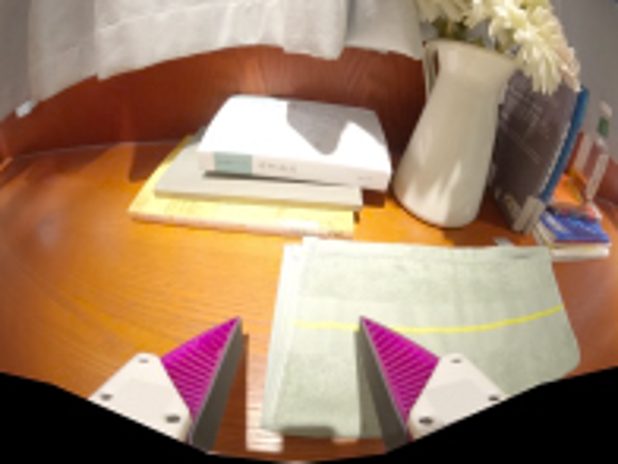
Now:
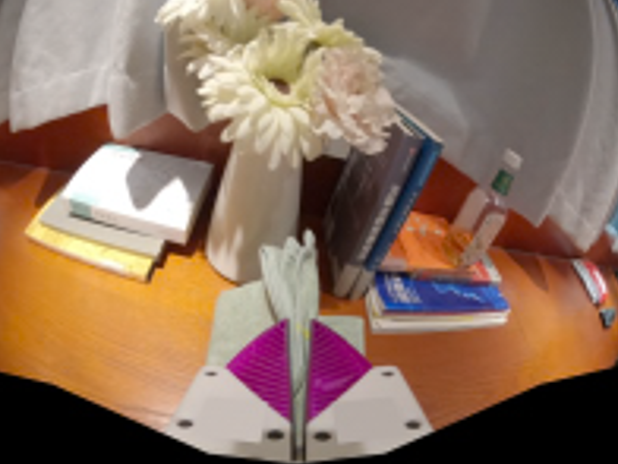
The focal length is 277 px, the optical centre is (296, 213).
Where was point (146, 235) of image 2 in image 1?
[335, 184]
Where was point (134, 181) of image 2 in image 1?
[301, 126]
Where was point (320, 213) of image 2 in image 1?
hidden
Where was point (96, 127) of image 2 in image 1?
[217, 78]
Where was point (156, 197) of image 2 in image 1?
[339, 140]
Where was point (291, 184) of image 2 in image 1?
[495, 119]
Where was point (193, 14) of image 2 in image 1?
out of view
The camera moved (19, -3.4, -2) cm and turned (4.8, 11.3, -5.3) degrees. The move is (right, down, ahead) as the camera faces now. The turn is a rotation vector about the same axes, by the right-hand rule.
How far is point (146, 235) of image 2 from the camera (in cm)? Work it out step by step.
Match in image 1: (335, 184)
Lens distortion: too large to triangulate
Estimated depth ~ 33.7 cm
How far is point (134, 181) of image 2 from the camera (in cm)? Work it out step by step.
Match in image 1: (301, 126)
Lens distortion: too large to triangulate
Estimated depth ~ 35.9 cm
